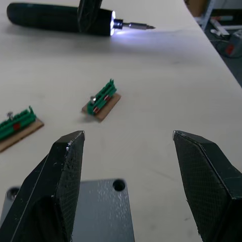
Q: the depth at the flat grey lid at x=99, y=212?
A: About 0.110 meters.
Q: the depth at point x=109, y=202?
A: About 0.114 meters.
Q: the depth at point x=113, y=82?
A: About 0.230 meters.
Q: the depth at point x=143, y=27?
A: About 0.320 meters.
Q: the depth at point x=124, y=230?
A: About 0.106 meters.
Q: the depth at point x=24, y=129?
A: About 0.199 meters.
